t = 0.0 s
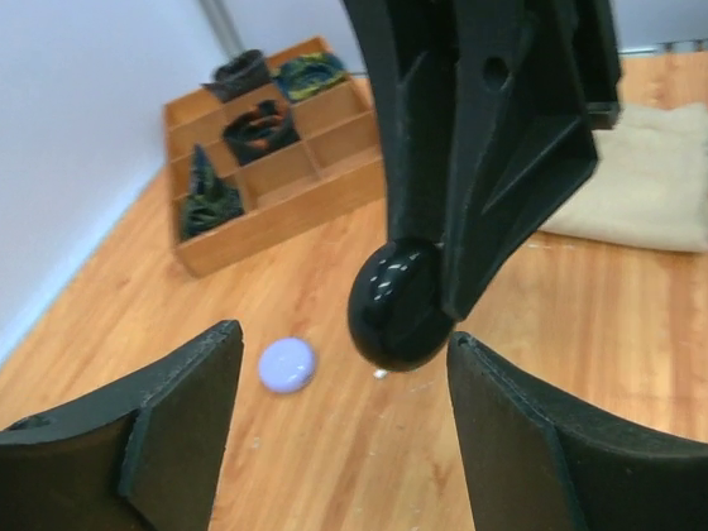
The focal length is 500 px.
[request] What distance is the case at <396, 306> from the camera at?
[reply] about 16.0cm
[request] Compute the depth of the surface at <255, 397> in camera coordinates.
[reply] about 41.9cm
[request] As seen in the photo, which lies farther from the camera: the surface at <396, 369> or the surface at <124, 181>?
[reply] the surface at <124, 181>
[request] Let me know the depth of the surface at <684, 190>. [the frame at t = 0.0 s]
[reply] about 39.5cm
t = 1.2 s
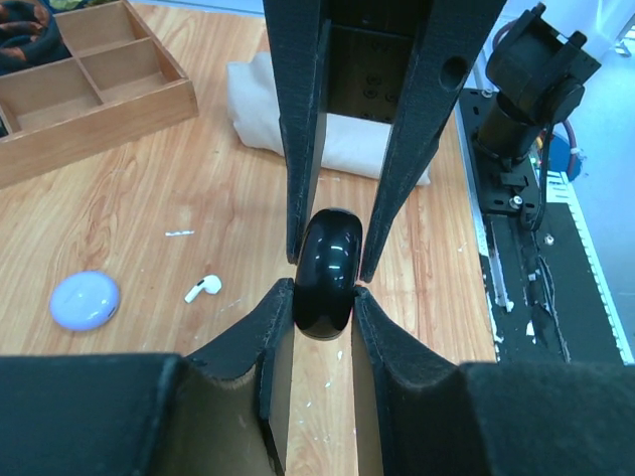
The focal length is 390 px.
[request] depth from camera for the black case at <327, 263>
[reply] about 12.8cm
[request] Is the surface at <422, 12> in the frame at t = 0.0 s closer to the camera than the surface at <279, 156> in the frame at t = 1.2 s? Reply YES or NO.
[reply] YES
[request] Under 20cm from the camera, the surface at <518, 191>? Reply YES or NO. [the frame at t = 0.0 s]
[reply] YES
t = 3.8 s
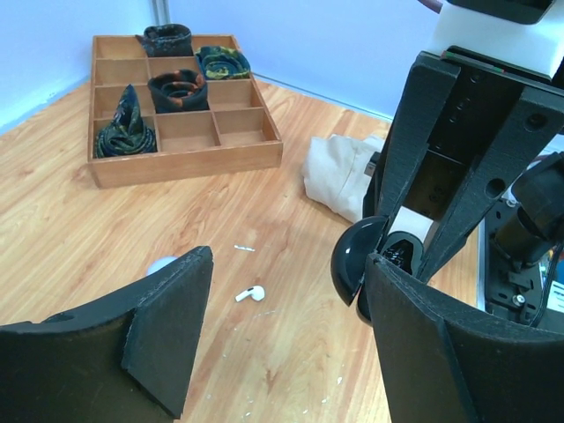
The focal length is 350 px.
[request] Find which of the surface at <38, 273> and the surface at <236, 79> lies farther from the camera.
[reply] the surface at <236, 79>
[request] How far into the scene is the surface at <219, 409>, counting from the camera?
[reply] about 31.9cm
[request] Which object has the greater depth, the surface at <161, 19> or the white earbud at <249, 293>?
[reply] the surface at <161, 19>
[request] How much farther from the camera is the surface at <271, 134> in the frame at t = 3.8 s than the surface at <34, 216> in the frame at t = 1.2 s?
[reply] 15.7cm
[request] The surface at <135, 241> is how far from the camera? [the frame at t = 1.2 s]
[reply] about 36.6cm
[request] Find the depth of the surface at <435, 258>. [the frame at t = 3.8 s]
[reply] about 17.2cm
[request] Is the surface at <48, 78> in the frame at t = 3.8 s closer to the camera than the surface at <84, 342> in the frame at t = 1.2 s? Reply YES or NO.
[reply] NO
